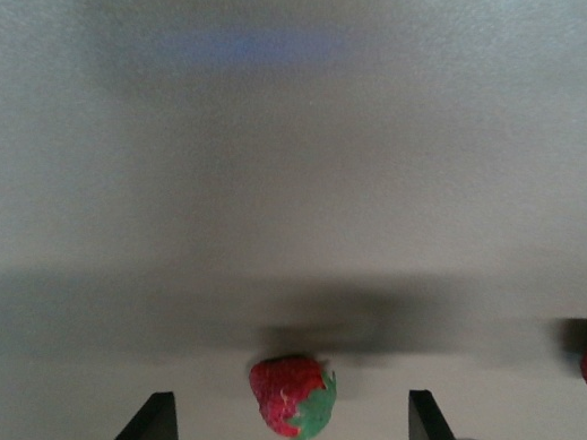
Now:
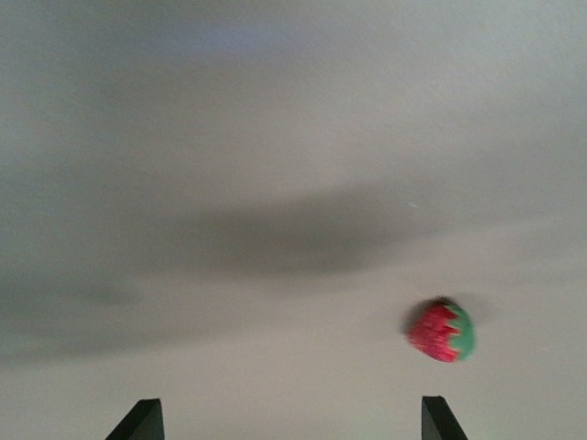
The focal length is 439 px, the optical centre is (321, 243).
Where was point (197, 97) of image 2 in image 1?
[35, 250]
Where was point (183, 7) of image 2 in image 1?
[19, 176]
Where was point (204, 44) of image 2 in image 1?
[39, 208]
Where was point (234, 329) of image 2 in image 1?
out of view
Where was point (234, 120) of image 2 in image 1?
[71, 274]
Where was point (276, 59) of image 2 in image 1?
[108, 230]
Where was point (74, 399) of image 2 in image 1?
out of view
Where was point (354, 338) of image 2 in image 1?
out of view
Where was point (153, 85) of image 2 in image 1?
out of view
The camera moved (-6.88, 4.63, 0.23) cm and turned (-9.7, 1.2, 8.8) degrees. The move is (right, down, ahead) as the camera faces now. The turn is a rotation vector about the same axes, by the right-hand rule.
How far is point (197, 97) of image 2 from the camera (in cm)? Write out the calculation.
Match in image 1: (35, 250)
Lens distortion: small
Corrected for the turn = (35, 250) rotated by (9.7, -1.2, -8.8) degrees = (20, 221)
Shift in x = 20 - 197 = -177 px
Pixels from centre = 20 - 321 = -301 px
Depth = (focal length * move right - pixels from centre * move ahead) / shift = (439 * (-6.88) - (-301) * 0.23) / (-177) = (-3020.32 - (-69.23)) / (-177) = -2951.09 / (-177) = 16.7 cm
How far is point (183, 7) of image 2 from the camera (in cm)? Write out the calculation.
Match in image 1: (19, 176)
Lens distortion: small
Corrected for the turn = (19, 176) rotated by (9.7, -1.2, -8.8) degrees = (-18, 147)
Shift in x = -18 - 183 = -201 px
Pixels from centre = -18 - 321 = -339 px
Depth = (focal length * move right - pixels from centre * move ahead) / shift = (439 * (-6.88) - (-339) * 0.23) / (-201) = (-3020.32 - (-77.97)) / (-201) = -2942.35 / (-201) = 14.6 cm
